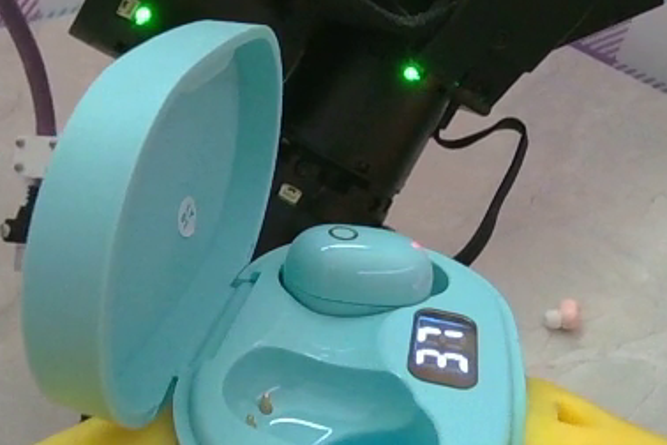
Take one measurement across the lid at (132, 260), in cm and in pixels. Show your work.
Physical size ~ 4.4 cm
Edges: (83, 410), (212, 21)
Size in pixels = sqrt((212 - 83)**2 + (410 - 21)**2) = 410 px
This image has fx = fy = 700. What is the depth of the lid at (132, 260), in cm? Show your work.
Distance from the camera = focal length * physical size / size in pixels = 700 * 4.4 / 410 = 7.5 cm
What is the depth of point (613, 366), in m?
0.431
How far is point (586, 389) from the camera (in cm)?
41.2
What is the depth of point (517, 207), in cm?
55.0
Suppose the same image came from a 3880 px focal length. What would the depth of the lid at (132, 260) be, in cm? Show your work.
Distance from the camera = focal length * physical size / size in pixels = 3880 * 4.4 / 410 = 41.6 cm
